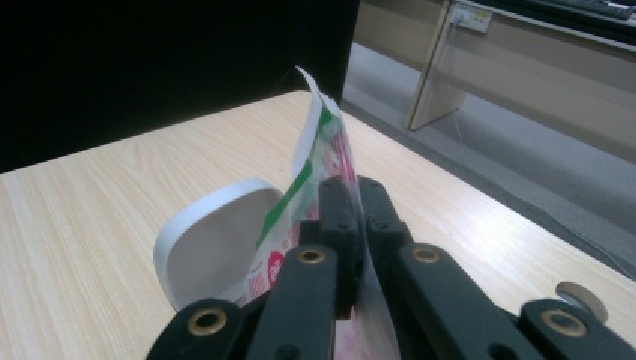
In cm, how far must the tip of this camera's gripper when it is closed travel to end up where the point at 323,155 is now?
2.1

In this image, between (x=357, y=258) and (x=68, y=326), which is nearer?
(x=357, y=258)

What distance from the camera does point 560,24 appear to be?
3.939 feet

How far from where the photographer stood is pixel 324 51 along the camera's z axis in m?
1.222

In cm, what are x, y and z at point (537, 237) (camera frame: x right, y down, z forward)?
(28.3, 7.4, 41.5)

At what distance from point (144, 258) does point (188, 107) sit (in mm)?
696

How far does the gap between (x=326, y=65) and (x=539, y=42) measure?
0.871 metres

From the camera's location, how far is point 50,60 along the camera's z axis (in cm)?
65.3

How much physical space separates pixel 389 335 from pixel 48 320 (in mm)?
324

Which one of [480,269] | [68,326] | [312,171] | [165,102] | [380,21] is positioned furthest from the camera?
[380,21]

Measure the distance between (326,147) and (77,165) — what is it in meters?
0.425

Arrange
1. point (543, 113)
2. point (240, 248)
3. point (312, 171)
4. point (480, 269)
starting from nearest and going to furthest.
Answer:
point (312, 171) → point (240, 248) → point (480, 269) → point (543, 113)

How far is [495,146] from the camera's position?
6.235ft

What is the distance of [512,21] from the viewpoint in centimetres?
133.7

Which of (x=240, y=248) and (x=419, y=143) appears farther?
(x=419, y=143)

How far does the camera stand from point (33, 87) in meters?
0.657

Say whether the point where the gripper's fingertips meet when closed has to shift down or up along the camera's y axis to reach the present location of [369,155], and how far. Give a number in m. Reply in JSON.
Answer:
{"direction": "up", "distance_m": 0.045}

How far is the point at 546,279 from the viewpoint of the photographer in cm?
36.4

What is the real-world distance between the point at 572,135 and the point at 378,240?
5.553ft

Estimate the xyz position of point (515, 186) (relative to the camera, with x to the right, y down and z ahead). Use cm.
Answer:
(99.6, 3.5, 163.2)

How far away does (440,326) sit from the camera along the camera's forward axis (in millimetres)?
51

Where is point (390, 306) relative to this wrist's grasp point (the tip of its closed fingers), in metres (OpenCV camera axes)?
(0.008, 0.022, -0.040)

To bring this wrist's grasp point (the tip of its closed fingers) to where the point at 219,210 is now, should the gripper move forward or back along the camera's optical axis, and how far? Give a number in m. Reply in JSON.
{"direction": "forward", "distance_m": 0.038}

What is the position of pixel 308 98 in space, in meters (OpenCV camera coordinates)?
(-0.017, -0.157, 0.629)

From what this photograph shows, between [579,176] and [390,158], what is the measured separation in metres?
1.825

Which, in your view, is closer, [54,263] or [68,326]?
[68,326]

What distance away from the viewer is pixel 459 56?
1.548 m
